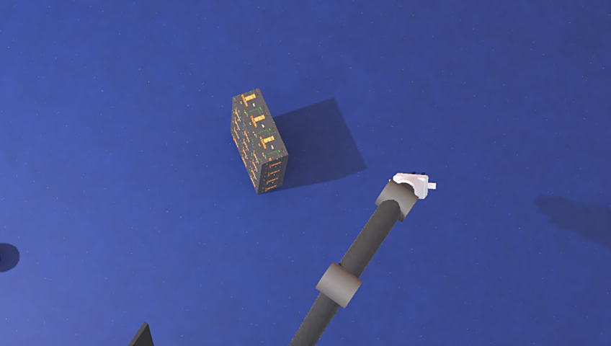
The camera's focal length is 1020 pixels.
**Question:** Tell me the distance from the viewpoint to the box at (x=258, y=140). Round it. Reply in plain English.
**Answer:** Seen from the camera, the box at (x=258, y=140) lies at a depth of 2.2 m.

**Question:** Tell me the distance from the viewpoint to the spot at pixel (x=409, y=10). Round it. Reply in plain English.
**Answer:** Seen from the camera, the spot at pixel (x=409, y=10) lies at a depth of 2.5 m.

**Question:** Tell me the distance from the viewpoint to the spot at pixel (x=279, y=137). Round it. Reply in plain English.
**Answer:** Seen from the camera, the spot at pixel (x=279, y=137) lies at a depth of 2.2 m.

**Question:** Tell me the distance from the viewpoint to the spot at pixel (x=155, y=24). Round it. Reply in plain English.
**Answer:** Seen from the camera, the spot at pixel (x=155, y=24) lies at a depth of 2.5 m.

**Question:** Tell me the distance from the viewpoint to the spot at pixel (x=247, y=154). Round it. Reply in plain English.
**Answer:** Seen from the camera, the spot at pixel (x=247, y=154) lies at a depth of 2.3 m.

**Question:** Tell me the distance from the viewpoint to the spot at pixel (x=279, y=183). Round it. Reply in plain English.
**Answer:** Seen from the camera, the spot at pixel (x=279, y=183) lies at a depth of 2.3 m.

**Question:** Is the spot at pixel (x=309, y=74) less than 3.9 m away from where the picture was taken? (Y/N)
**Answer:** Y.

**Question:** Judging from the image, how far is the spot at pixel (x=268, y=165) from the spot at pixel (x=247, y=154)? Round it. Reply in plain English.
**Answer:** A straight line from the spot at pixel (x=268, y=165) to the spot at pixel (x=247, y=154) would be 0.1 m long.

